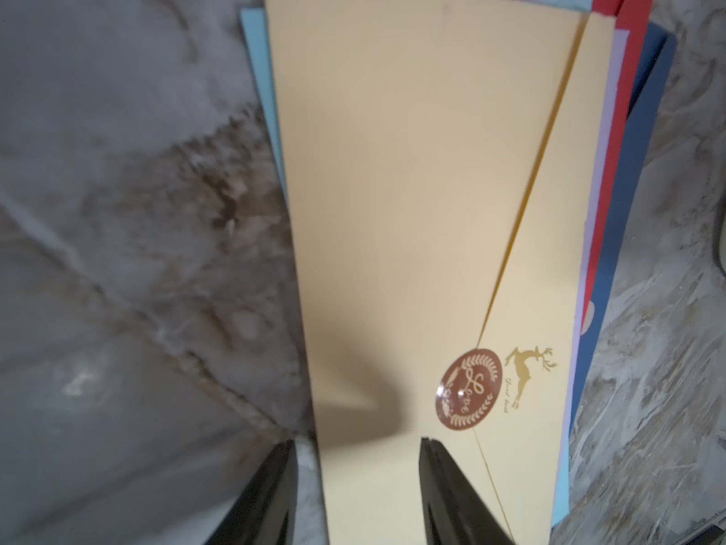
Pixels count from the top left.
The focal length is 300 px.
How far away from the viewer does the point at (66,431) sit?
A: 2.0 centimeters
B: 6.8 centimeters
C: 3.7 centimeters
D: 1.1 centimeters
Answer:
B
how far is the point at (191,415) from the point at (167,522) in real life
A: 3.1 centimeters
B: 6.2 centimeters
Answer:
A
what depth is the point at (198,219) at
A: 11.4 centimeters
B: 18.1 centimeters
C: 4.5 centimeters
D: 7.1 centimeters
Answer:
D
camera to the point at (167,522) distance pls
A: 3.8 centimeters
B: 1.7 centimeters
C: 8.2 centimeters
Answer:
C
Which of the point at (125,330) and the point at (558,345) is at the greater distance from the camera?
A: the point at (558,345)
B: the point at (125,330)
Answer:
A
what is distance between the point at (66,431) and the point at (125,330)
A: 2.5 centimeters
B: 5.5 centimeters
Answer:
A
